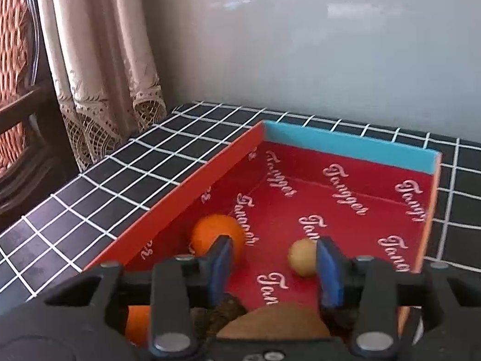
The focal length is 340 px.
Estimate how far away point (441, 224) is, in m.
0.265
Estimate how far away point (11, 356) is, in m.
0.041
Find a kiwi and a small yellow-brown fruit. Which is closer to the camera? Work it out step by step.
Kiwi: at (274, 324), depth ≈ 15.4 cm
Small yellow-brown fruit: at (302, 257), depth ≈ 22.7 cm
Compare the depths: 15.4 < 22.7
Answer: kiwi
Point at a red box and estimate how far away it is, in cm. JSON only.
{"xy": [375, 204], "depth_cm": 29.1}
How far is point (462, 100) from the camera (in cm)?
37.9
